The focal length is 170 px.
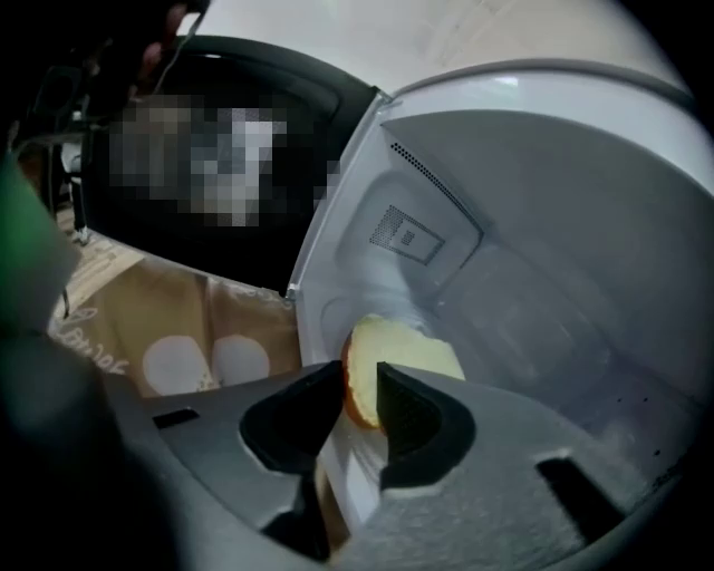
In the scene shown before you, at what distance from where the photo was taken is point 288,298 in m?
0.214

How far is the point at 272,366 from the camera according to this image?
0.151m

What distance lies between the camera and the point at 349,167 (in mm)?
132

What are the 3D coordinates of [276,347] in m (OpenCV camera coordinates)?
(-0.089, 0.072, 0.165)

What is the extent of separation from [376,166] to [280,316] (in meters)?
0.195

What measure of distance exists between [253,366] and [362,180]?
210 millimetres

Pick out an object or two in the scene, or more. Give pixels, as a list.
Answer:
- smooth white boxy microwave [536, 222]
- thin red-skinned apple slice [407, 346]

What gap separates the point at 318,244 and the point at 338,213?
4.2cm

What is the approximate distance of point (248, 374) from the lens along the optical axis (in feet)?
0.437

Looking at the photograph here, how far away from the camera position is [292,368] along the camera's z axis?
0.522 feet

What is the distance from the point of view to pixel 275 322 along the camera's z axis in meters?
0.183

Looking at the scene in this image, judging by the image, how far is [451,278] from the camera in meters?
0.316

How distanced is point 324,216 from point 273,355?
0.503 feet

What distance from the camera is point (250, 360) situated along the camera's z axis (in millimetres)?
142

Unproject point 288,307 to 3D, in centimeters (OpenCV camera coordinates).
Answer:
(-9.0, 3.3, 20.6)
